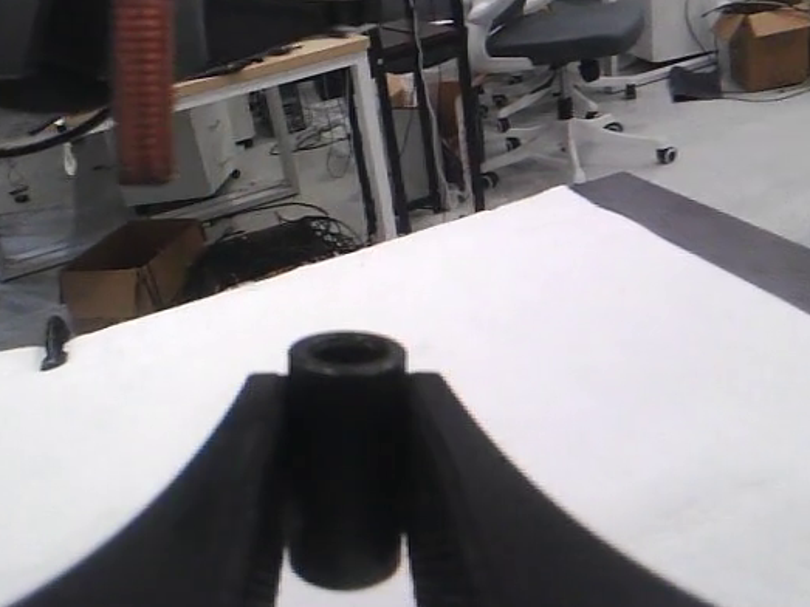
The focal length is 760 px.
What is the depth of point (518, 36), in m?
2.454
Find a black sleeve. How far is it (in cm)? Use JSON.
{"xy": [346, 459], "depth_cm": 10.6}
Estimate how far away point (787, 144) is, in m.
2.404
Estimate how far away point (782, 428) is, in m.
0.423
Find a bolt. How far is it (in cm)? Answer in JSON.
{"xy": [54, 339], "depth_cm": 67.0}
